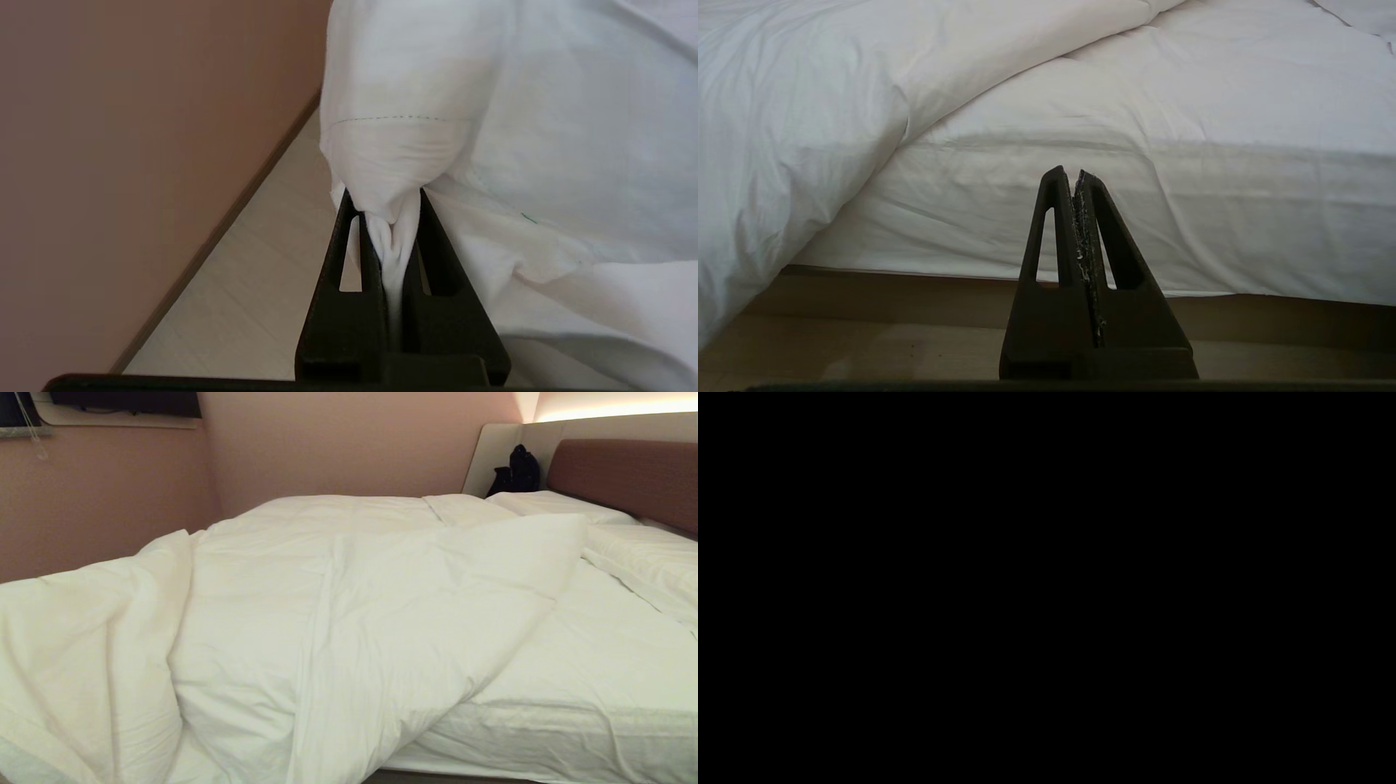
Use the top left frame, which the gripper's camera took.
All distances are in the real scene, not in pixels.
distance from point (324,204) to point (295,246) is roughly 16.6 cm
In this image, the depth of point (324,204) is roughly 115.6 cm.
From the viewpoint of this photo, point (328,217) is 112.9 cm away.
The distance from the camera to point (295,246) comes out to 114.8 cm.
